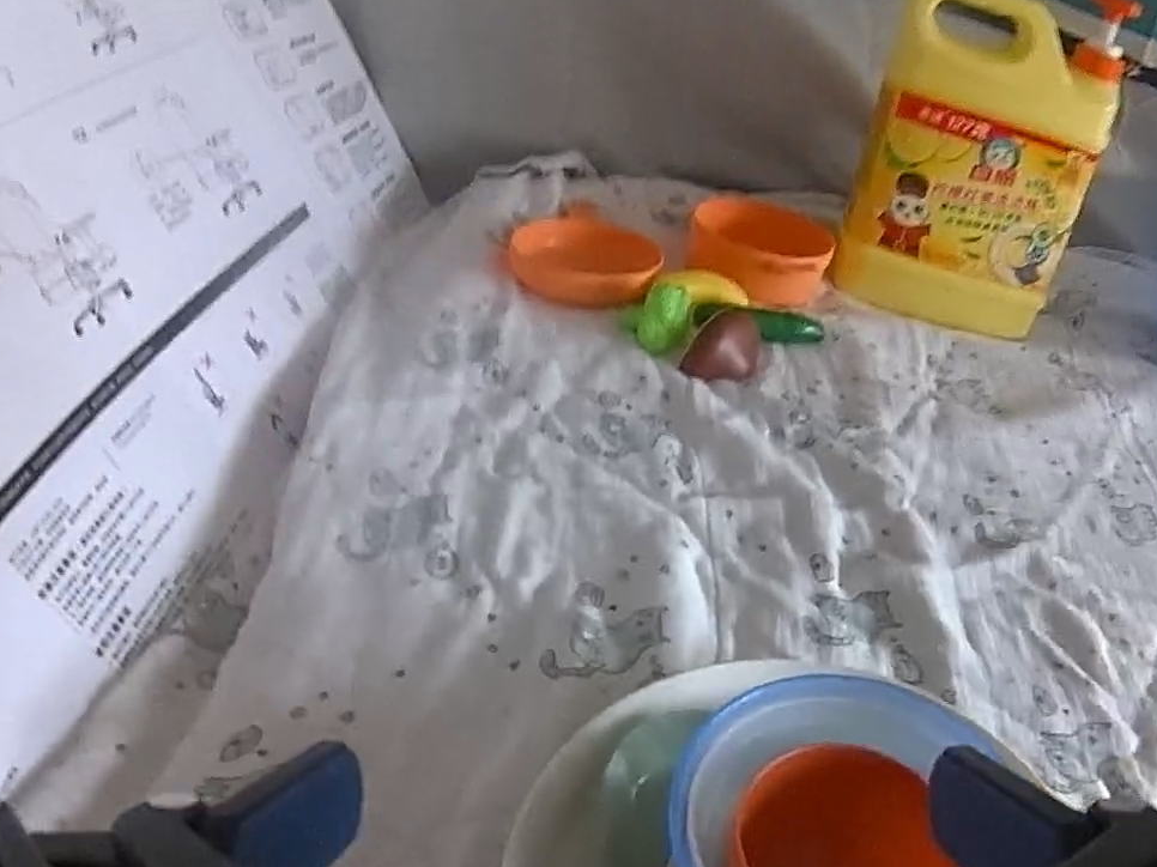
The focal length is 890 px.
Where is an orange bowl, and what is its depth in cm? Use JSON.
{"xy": [801, 244], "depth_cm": 56.3}
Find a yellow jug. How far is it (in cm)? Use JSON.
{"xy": [988, 141], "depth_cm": 48.3}
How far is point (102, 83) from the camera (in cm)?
35.5
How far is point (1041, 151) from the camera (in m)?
0.481
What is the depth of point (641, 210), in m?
0.605
